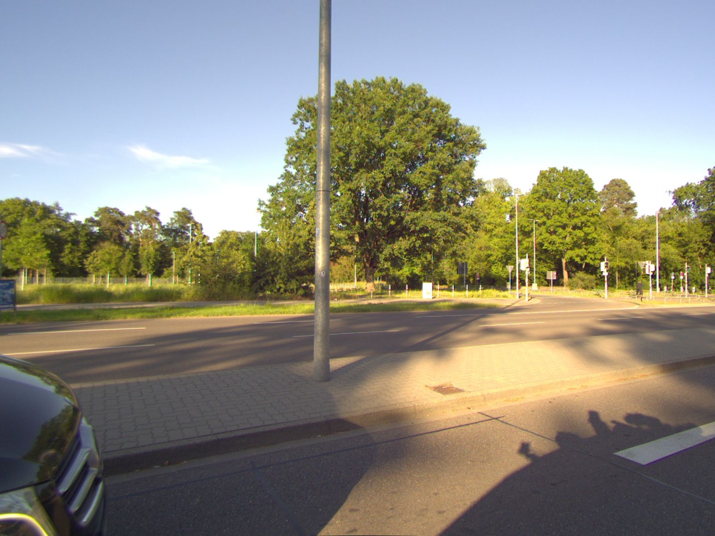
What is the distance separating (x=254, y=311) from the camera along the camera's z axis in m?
16.8

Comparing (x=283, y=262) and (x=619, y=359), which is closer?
(x=619, y=359)

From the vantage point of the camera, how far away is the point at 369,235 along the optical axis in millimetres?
41968

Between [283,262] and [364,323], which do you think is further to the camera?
[283,262]

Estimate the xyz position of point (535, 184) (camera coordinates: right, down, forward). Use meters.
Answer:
(31.66, -14.36, 77.76)

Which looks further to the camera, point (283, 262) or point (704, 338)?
point (283, 262)

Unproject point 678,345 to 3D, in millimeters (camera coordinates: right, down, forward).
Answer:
(6114, 1428, 8251)

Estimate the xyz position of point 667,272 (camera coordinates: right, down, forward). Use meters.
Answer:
(48.82, 0.67, 68.22)

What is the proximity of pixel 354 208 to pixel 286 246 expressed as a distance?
1626cm

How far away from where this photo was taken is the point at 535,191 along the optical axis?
7678cm

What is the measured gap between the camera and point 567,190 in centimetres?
7575

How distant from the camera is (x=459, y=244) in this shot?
39683 mm

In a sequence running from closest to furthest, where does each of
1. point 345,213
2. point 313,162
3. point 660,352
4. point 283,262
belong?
point 313,162, point 660,352, point 283,262, point 345,213

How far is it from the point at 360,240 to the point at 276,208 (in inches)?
320

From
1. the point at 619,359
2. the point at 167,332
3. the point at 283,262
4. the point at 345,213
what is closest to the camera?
the point at 619,359

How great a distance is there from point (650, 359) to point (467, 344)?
9.68ft

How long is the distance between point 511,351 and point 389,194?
3259 cm

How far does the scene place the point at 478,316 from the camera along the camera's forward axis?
49.6 ft

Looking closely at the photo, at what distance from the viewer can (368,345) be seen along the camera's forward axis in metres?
8.57

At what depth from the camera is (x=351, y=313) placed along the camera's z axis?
16.0 meters

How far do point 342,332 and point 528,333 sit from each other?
4490mm

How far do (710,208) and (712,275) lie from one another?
14977 millimetres

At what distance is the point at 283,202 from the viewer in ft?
141
